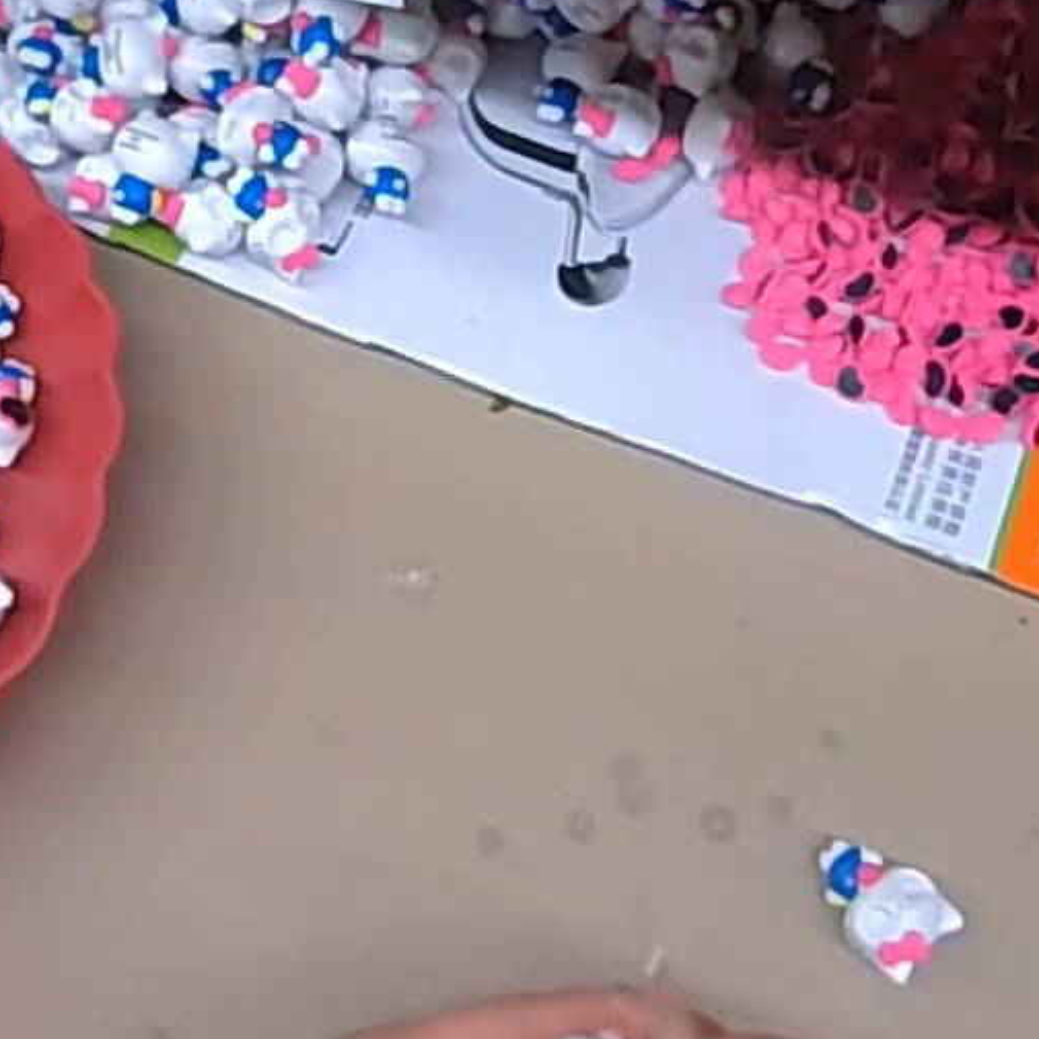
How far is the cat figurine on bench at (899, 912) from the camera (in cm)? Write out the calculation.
Opposite edges: (823, 845), (932, 961)
Real size ≈ 4.1 cm
Apparent size = √((932 − 823)² + (961 − 845)²) = 159 px
Focal length ≈ 1450 px
Depth = focal length × real size / apparent size = 1450 × 4.1 / 159 = 37.4 cm
